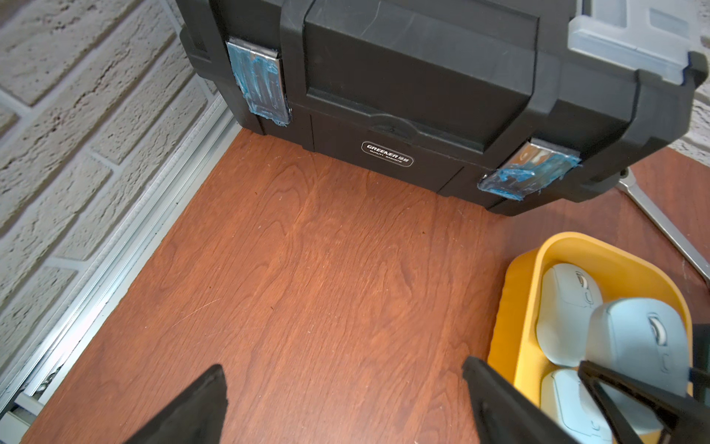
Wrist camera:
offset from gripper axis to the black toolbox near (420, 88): right 0.05 m and up 0.09 m
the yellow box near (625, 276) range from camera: 0.28 m
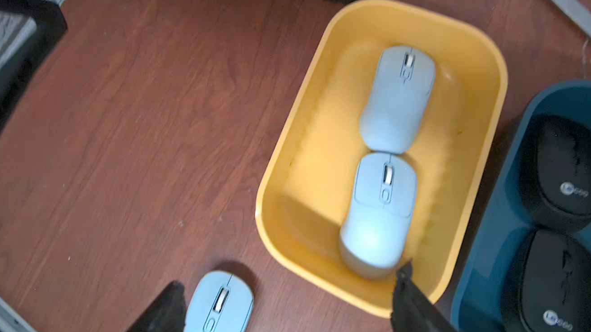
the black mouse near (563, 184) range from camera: 0.26 m
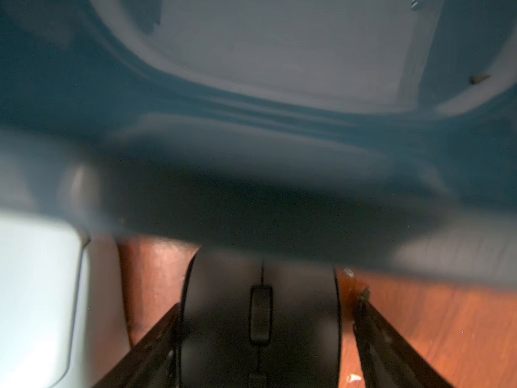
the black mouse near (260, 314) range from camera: 0.07 m
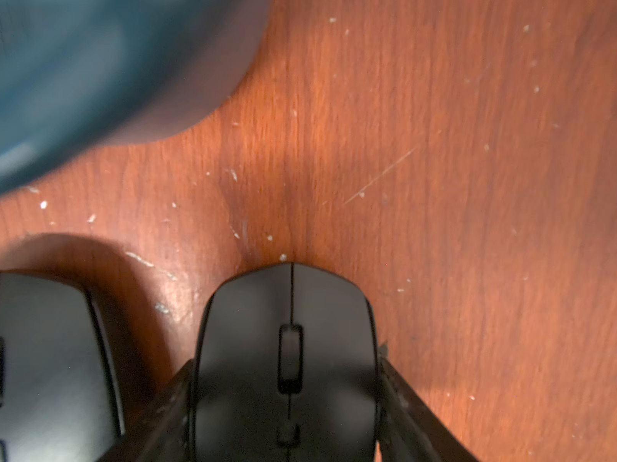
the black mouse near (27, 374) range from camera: 0.07 m
